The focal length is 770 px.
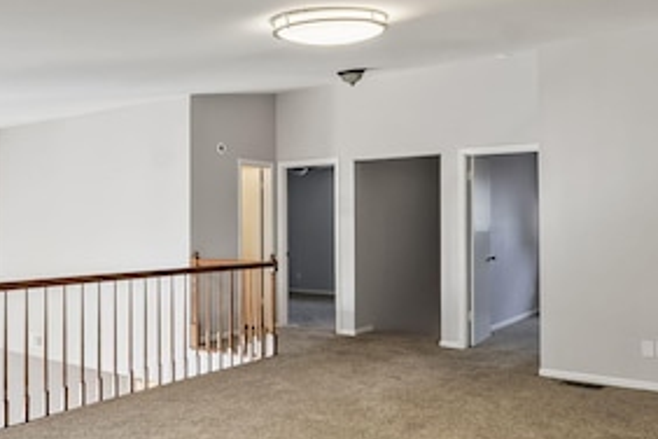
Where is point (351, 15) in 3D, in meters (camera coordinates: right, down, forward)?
(0.10, -1.12, 4.26)

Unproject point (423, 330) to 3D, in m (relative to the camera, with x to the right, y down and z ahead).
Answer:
(0.96, 1.19, 8.48)

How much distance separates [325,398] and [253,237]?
3827 mm

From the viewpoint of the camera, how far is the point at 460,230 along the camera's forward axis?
7.31 metres

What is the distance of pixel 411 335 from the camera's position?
798 cm

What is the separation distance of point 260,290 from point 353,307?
122cm

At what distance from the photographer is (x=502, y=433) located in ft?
15.1

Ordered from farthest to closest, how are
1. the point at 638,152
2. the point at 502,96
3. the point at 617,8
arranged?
the point at 502,96
the point at 638,152
the point at 617,8

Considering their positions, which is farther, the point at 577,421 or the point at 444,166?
the point at 444,166

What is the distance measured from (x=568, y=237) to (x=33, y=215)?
19.9ft

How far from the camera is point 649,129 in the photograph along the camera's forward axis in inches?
225

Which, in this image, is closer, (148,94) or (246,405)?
(246,405)

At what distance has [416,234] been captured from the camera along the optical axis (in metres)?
8.94

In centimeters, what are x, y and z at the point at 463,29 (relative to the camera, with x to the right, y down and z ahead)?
(84, -123, 515)

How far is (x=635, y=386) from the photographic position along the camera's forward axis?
19.1ft

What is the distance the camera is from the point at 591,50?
19.4ft

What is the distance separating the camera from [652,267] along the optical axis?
5727mm

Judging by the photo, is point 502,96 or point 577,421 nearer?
point 577,421

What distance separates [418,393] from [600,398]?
1.19 metres

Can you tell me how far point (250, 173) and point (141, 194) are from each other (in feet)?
4.66

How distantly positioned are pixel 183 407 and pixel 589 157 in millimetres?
3440

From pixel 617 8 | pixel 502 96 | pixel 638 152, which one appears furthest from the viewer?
pixel 502 96

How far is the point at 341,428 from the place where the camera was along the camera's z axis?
4.57 m
